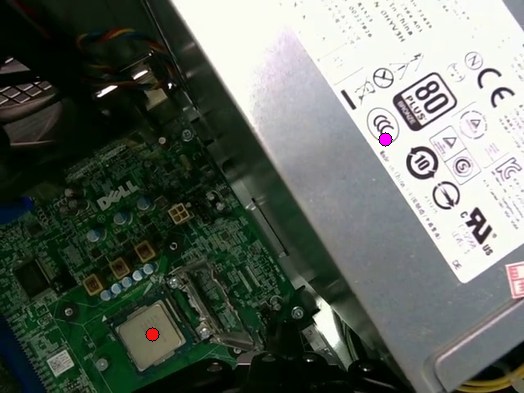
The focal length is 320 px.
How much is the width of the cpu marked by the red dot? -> The physical width of the cpu marked by the red dot comes out to 3.3 cm.
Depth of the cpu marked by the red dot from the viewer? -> From the viewpoint of this photo, the cpu marked by the red dot is 19.3 cm away.
